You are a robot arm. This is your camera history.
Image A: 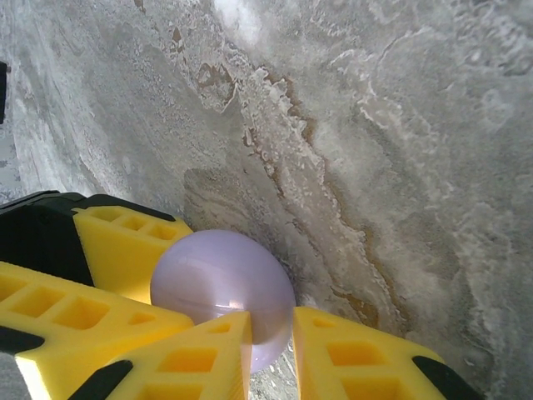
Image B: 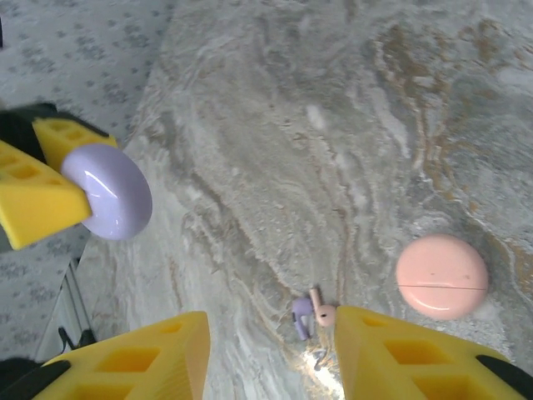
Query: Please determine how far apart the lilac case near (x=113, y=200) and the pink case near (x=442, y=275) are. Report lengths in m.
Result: 0.178
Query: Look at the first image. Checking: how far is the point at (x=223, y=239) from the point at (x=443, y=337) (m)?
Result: 0.063
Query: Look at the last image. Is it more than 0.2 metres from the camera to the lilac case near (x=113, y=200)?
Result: No
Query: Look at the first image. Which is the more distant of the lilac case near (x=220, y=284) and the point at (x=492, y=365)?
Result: lilac case near (x=220, y=284)
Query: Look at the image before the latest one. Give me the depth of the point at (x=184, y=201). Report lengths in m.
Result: 0.146
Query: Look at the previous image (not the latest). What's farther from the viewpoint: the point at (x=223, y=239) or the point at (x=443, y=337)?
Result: point at (x=223, y=239)
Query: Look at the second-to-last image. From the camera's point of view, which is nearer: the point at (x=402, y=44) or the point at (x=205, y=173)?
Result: point at (x=402, y=44)
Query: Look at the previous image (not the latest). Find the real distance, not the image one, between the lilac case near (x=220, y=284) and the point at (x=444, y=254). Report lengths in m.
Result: 0.058
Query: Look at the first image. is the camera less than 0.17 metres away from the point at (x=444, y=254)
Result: Yes
